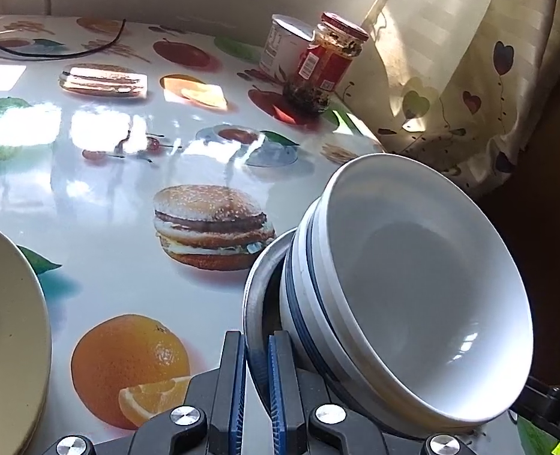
Operator: Locate a metal bowl with one point.
Robot: [260, 293]
Operator: Is a curtain visible?
Robot: yes
Operator: Range to the surface at [314, 145]?
Robot: 0.424 m from the camera.
Operator: Depth reading at the surface at [267, 177]?
Robot: Approximately 0.337 m.
